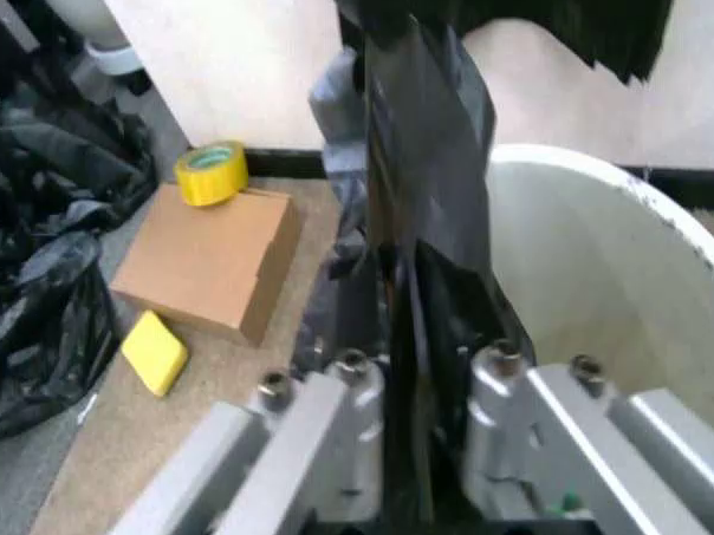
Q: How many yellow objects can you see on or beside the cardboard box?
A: Two yellow objects
Q: Find which of the spot at [228, 11] and the trash bin at [598, 275] lies farther from the camera.
A: The spot at [228, 11]
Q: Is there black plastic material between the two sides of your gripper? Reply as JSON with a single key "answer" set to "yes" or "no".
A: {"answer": "yes"}
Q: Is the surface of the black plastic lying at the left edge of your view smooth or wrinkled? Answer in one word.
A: Wrinkled
